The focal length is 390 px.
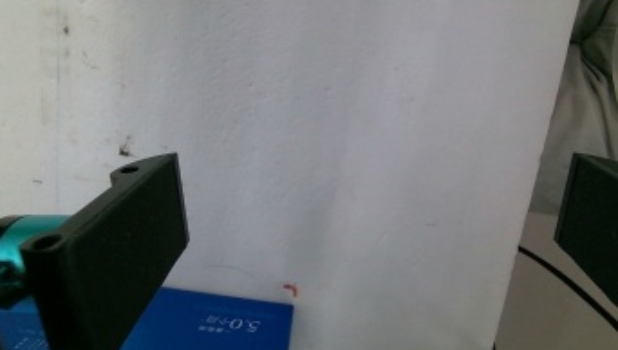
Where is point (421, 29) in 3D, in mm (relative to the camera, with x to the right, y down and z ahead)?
(67, -86, 223)

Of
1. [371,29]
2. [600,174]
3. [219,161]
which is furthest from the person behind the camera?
[219,161]

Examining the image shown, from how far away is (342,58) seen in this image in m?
0.228

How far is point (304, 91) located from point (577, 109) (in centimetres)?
27.6

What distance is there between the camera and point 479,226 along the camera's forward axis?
249mm

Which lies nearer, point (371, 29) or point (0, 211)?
point (371, 29)

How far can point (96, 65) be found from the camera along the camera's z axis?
0.764ft

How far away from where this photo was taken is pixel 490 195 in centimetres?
24.4

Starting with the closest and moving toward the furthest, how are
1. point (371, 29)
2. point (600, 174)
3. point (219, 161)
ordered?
point (600, 174) < point (371, 29) < point (219, 161)

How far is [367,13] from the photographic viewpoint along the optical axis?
8.73 inches

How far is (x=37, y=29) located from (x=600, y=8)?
1.513 ft

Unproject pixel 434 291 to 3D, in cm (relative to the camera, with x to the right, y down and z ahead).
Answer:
(8.4, 7.8, 26.0)

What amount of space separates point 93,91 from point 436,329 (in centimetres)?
26.6

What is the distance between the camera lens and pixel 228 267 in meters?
0.260

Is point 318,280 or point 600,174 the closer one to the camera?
point 600,174

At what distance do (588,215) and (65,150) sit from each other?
26.5 centimetres

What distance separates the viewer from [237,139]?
9.47 inches

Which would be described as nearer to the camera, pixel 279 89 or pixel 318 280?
pixel 279 89

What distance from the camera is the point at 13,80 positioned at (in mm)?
236

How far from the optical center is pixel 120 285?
0.074m

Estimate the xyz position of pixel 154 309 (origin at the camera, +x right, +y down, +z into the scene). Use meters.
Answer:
(-0.092, 0.081, 0.244)

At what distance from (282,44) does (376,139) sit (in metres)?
0.080

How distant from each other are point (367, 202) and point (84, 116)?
17.9cm
